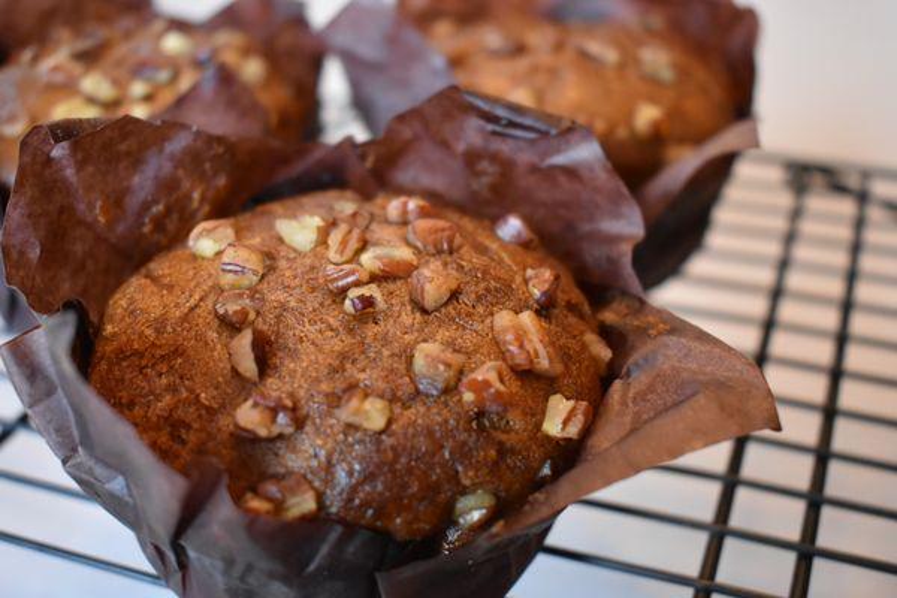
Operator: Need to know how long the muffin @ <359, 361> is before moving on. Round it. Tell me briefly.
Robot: Tip to tip, the muffin @ <359, 361> measures about 0.08 m.
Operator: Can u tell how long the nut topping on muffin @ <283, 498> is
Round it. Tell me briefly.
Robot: The overall length of the nut topping on muffin @ <283, 498> works out to 0.01 m.
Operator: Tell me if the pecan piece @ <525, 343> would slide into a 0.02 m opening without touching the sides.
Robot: Yes.
